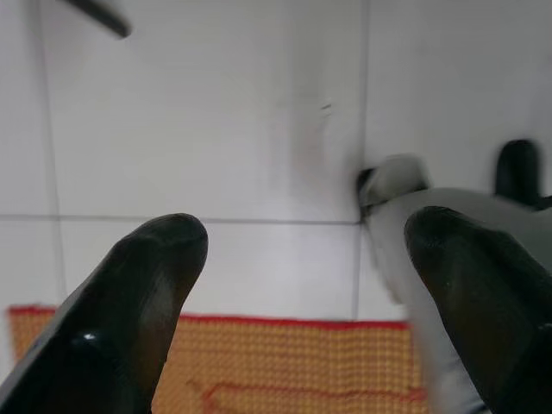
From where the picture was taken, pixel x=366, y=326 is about 63.9cm away.
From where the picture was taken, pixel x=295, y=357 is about 66.0cm away.
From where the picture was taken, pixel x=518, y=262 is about 6.6cm away.
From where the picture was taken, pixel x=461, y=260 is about 7.8cm away.
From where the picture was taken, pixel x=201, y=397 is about 68.8cm away.
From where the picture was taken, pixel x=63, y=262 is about 66.9cm away.
